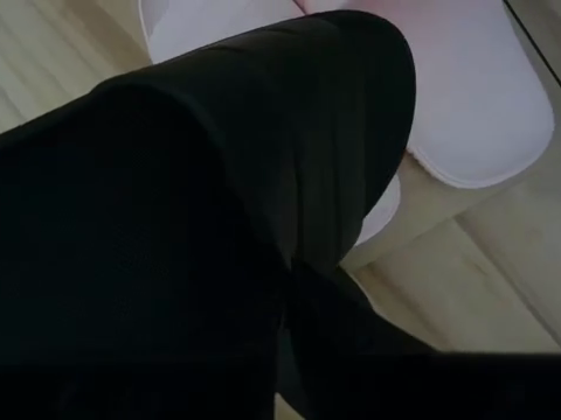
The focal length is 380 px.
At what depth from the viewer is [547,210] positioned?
0.299 metres

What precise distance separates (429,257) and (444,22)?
7.00 inches

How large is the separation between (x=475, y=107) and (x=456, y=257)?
136 mm

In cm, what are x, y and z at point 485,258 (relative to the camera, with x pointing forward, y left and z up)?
(31.2, -16.1, -3.8)

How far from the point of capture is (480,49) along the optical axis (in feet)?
0.717

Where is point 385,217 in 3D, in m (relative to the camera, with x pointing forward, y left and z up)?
(0.250, -0.066, -0.005)

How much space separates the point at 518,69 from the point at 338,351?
226 millimetres

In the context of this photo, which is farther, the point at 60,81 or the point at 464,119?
the point at 60,81

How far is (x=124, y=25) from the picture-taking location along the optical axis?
0.336 meters

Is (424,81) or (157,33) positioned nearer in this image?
(424,81)

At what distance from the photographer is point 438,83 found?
22.4 cm

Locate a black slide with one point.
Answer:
(256, 210)

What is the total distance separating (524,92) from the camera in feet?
0.728

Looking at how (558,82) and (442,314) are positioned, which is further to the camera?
(442,314)

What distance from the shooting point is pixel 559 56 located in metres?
0.281

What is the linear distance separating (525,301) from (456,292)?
50mm

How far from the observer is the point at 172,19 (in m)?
0.246

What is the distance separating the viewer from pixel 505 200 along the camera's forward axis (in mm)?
303
